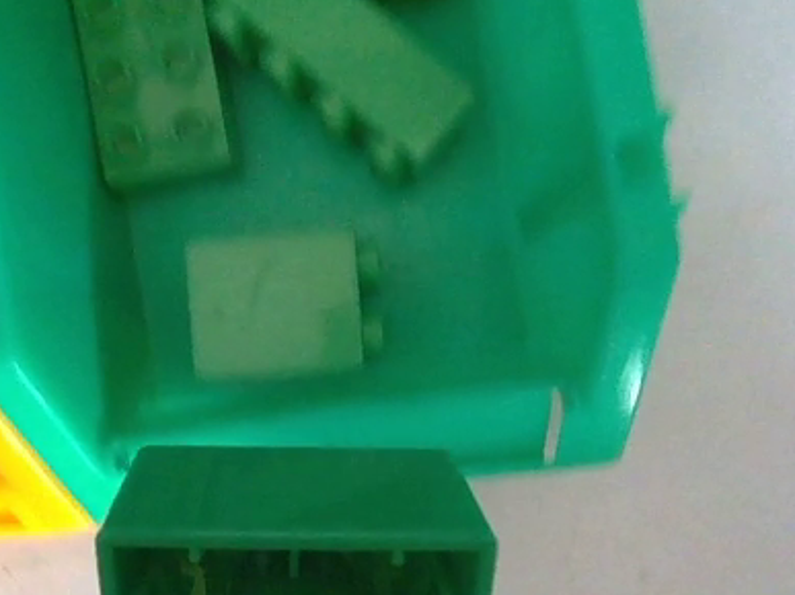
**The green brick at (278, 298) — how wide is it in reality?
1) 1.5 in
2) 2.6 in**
1

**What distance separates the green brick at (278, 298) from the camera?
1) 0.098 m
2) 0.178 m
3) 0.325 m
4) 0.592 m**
2

